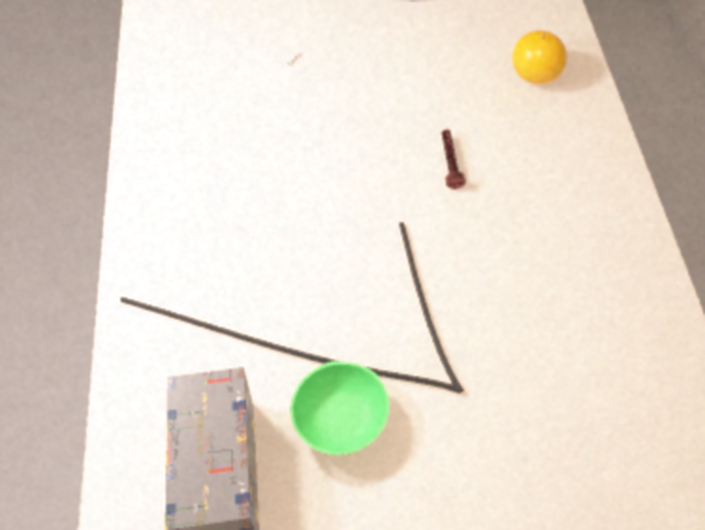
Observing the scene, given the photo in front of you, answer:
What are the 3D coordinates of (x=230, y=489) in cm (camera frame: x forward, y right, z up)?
(76.6, -9.4, -17.5)

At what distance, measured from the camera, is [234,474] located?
772mm

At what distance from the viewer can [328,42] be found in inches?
45.16

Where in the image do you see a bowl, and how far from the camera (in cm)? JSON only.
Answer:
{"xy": [339, 408], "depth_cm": 87.4}

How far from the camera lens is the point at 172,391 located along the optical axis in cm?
81.3

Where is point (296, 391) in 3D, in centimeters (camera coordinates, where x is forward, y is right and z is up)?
(85.9, -4.9, -11.2)

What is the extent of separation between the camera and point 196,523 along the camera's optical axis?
0.753 m

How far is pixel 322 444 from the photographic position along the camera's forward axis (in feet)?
2.787

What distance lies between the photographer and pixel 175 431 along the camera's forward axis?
79.4 centimetres

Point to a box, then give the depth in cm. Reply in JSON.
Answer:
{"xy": [211, 465], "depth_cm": 77.7}

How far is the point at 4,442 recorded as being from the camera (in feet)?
5.059

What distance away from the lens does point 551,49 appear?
3.447 feet
